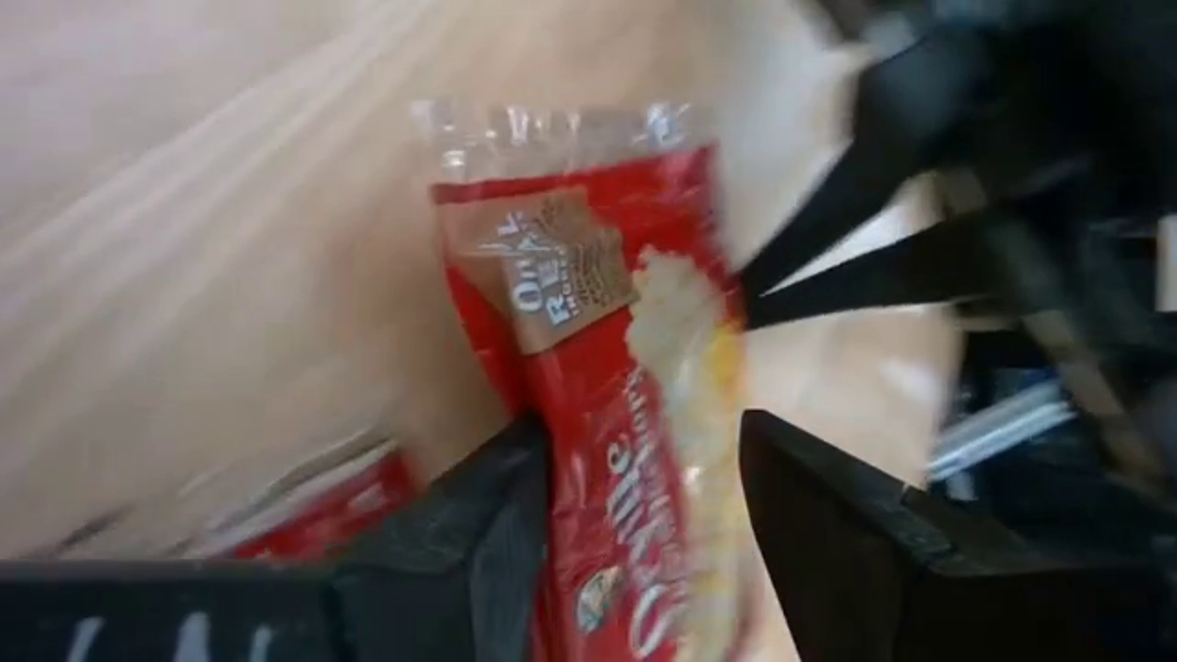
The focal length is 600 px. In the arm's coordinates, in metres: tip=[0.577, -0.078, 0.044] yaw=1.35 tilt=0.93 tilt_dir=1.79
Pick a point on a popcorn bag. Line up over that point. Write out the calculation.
Popcorn bag: pixel (594, 293)
Going straight down, the gripper lands at: (605, 434)
Gap right in the image ≈ 0.000 m
Gap up in the image ≈ 0.028 m
Image right, in the arm's axes = (cos(yaw), sin(yaw)) = (cos(1.35), sin(1.35)) = (0.219, 0.976)
Image up, in the arm's axes = (-sin(yaw), cos(yaw)) = (-0.976, 0.219)
Move = gap right × image right + gap up × image up = 0.000 × (0.219, 0.976) + 0.028 × (-0.976, 0.219) = (-0.027, 0.006) m
Goal = tip + move = (0.577, -0.078) + (-0.027, 0.006) = (0.550, -0.072) m
Length of the move = √((-0.027)² + 0.006²) = 0.028 m
Lined up before moving (within 0.02 m)? 0.028 ≥ 0.02, so no
